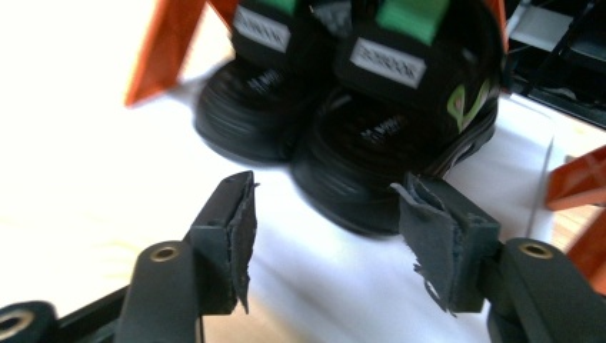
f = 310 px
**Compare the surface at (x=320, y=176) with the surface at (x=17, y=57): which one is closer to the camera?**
The surface at (x=320, y=176)

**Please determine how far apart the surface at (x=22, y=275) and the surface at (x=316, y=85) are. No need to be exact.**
167 millimetres

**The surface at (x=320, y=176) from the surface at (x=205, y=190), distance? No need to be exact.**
60 millimetres

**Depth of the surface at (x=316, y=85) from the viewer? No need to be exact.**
185 millimetres

